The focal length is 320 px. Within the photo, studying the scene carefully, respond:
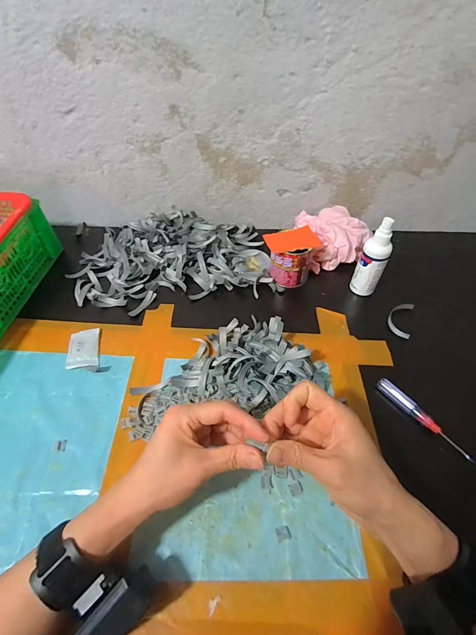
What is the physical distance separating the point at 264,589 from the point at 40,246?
56.9cm

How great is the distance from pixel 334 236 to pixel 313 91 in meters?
0.21

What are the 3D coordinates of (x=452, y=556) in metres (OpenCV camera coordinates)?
(0.164, 0.183, 0.246)

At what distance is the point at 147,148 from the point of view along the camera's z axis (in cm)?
53.6

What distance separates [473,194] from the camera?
597 millimetres

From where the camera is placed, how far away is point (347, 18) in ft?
1.35

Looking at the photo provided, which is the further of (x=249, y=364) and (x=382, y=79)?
(x=382, y=79)

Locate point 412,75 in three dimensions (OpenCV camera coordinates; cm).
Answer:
(24.7, -34.1, 45.5)

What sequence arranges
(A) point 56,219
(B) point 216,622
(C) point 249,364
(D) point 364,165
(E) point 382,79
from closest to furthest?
1. (B) point 216,622
2. (C) point 249,364
3. (E) point 382,79
4. (D) point 364,165
5. (A) point 56,219

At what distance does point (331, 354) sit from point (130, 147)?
0.46m

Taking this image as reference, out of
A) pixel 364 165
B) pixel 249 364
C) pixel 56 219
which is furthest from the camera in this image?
pixel 56 219

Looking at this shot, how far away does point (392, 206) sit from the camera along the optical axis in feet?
2.00

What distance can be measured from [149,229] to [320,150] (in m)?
0.32

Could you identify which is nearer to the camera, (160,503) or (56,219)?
(160,503)

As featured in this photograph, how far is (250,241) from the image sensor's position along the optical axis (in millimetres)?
614

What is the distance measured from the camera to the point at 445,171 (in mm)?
561

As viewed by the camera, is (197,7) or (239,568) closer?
(239,568)

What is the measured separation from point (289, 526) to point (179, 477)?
0.453 feet

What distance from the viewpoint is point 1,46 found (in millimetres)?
444

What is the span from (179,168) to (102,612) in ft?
1.90

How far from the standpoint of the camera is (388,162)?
1.796 ft

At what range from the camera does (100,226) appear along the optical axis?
65.7cm

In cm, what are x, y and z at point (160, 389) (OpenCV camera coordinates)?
(-9.8, 9.0, 40.5)
